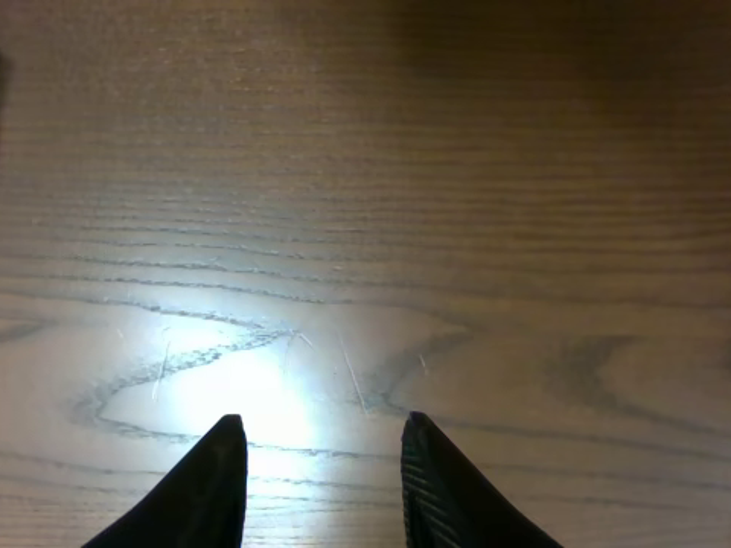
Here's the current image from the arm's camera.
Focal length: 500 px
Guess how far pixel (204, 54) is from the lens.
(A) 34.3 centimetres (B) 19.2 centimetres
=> B
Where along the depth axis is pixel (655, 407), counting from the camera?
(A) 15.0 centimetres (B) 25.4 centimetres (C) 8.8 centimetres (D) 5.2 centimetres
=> B
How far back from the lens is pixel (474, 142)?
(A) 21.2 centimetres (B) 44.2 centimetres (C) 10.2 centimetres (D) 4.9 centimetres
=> A
